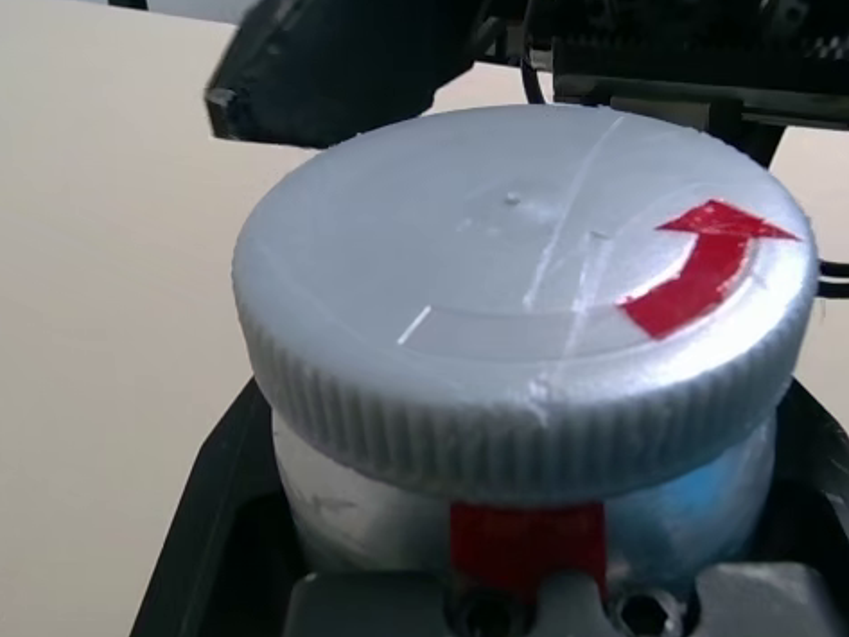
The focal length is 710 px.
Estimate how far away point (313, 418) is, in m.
0.064
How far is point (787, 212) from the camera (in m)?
0.076
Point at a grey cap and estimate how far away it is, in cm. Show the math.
Pixel: (508, 305)
Edges: (237, 305), (810, 305)
Size in the image = 810 - 237 = 573 px
True size ≈ 5.6 cm
Distance from the camera = focal length · true size / size in the image = 710 · 5.6 / 573 = 6.9 cm
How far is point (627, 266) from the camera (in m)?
0.069
